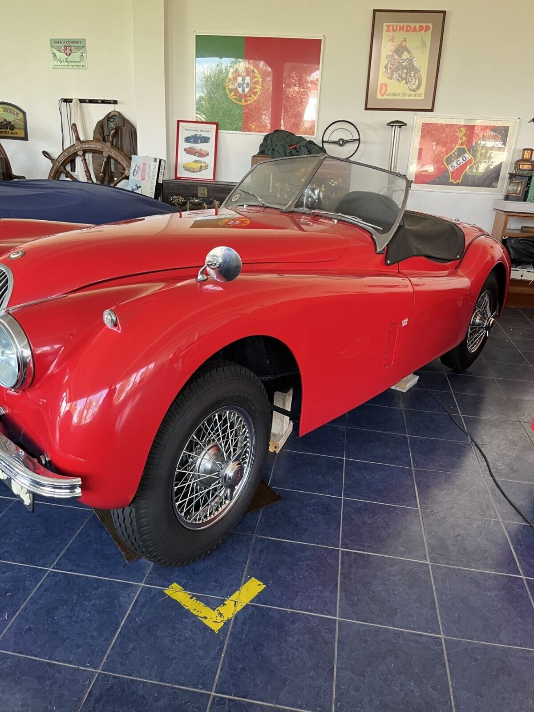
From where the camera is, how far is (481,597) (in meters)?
1.64

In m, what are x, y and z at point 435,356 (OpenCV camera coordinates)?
(0.97, 0.00, 2.79)

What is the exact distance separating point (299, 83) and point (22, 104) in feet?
12.6

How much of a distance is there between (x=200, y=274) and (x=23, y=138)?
675 centimetres

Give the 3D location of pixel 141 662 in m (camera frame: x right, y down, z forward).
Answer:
(-0.35, 0.86, 1.37)

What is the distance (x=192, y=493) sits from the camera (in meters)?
1.66

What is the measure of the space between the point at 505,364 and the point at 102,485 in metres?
3.34

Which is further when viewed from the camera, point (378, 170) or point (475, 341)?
point (475, 341)

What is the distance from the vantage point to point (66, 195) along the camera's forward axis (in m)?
3.56

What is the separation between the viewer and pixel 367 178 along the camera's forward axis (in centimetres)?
260

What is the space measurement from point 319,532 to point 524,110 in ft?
19.3

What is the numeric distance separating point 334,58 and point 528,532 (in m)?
5.69

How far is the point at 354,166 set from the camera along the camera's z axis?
259 centimetres

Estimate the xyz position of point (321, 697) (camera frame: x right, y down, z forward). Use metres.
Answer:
(0.15, 0.91, 1.30)

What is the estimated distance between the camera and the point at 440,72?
5652 millimetres

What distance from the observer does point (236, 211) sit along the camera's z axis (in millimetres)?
2549

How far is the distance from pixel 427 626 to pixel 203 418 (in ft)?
3.14

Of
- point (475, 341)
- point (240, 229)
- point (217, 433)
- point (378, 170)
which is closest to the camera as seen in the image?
point (217, 433)

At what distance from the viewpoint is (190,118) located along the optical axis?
20.4 ft

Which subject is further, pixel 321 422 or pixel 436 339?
pixel 436 339

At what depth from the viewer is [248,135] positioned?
6152 mm

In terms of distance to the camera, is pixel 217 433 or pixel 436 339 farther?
pixel 436 339

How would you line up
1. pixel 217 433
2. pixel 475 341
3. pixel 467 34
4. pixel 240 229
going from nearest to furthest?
1. pixel 217 433
2. pixel 240 229
3. pixel 475 341
4. pixel 467 34
